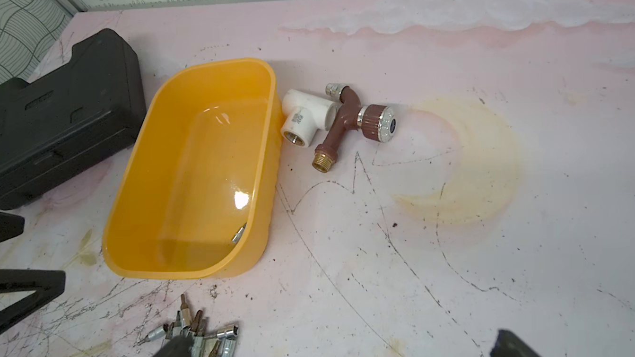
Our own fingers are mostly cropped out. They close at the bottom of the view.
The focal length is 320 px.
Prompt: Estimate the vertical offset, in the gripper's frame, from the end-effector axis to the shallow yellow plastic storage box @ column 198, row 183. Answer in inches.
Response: For the arm to point straight at the shallow yellow plastic storage box @ column 198, row 183, its up/down shift in the gripper's own frame is 4.2 in down.

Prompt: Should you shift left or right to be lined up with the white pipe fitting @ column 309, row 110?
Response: left

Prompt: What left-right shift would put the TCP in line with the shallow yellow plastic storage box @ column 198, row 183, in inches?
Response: 7.0 in to the left to line up with the shallow yellow plastic storage box @ column 198, row 183.

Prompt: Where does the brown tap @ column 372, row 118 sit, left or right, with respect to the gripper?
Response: Right.

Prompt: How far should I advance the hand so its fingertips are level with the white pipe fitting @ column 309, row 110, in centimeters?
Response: Around 30.0 cm to go.

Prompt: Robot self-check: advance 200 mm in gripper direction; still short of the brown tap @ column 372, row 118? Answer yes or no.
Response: Yes.

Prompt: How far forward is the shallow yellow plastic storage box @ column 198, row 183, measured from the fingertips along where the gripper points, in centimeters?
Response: 28.7 cm or so.

